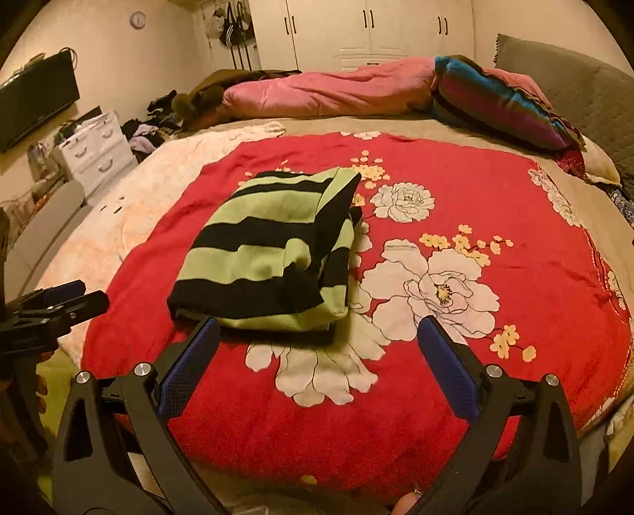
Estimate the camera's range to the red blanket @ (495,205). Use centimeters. 34.6 cm
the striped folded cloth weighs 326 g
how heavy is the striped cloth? 326 g
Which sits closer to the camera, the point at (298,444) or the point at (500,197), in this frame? The point at (298,444)
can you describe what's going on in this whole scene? it's a bedroom seen in wide angle, with a big bed covered by a red floral blanket and a folded green and black striped cloth lying on top. rolled-up pink and multicoloured bedding sits at the far side, with white cupboards behind it and a dark screen on the wall to the left. black gripper jaws reach in from the bottom of the view.
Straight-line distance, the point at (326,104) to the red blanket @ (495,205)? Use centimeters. 67.9 cm
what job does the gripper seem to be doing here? probably folding or tidying cloth on a bed
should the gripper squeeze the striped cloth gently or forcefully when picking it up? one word gently
